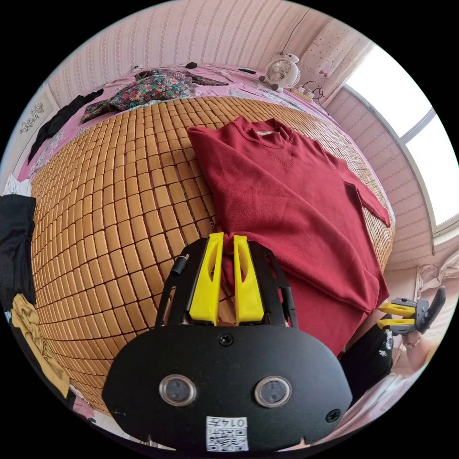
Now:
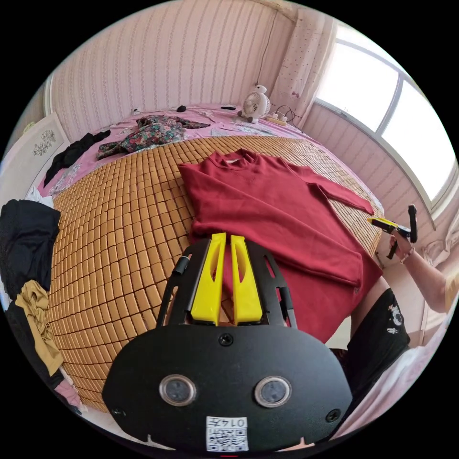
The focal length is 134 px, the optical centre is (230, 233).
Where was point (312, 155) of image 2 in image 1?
[341, 144]
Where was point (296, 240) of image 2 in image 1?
[334, 259]
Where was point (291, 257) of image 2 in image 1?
[328, 283]
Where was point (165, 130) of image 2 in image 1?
[171, 83]
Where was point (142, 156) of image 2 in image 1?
[136, 114]
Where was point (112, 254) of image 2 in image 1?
[93, 272]
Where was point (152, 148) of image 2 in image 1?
[151, 104]
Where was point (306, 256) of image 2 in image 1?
[339, 279]
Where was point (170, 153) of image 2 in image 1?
[176, 111]
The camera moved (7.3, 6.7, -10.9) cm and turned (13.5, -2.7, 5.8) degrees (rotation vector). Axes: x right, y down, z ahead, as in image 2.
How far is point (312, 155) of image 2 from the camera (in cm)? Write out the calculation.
Same point in image 1: (341, 144)
Lens distortion: too large to triangulate
Depth by eye ≈ 69.1 cm
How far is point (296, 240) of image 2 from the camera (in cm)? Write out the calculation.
Same point in image 1: (334, 259)
Lens distortion: too large to triangulate
Depth by eye ≈ 31.5 cm
